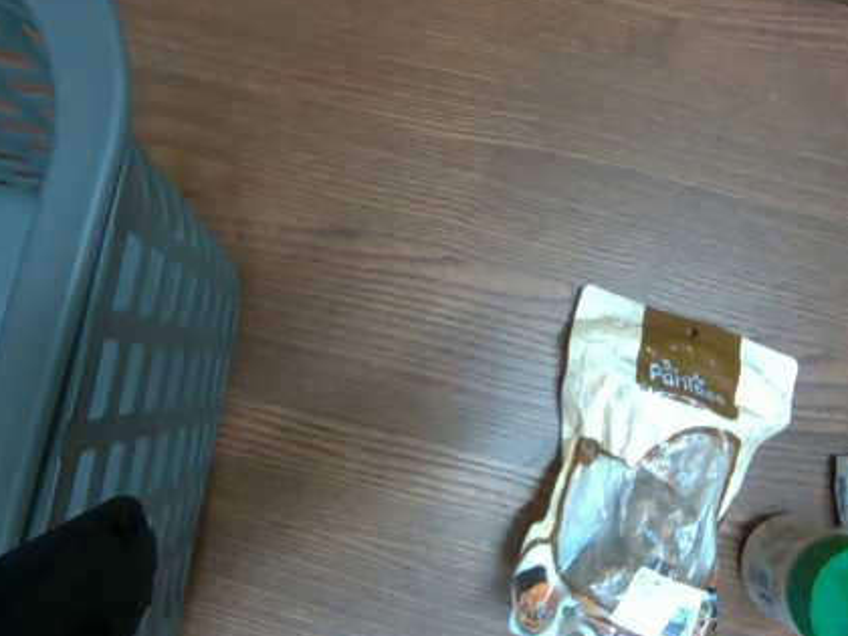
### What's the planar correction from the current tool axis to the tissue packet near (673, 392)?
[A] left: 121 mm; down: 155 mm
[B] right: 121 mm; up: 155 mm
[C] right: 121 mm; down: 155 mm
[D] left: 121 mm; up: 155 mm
C

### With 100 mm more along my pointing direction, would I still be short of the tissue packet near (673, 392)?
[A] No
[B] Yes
B

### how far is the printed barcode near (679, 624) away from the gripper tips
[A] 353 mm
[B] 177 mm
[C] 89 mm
A

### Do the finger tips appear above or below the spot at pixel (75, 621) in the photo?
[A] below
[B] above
B

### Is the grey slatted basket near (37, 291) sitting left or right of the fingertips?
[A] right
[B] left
B

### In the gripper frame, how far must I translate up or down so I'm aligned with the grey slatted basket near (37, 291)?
up: 8 mm

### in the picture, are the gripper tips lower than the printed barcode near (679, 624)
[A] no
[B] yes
A

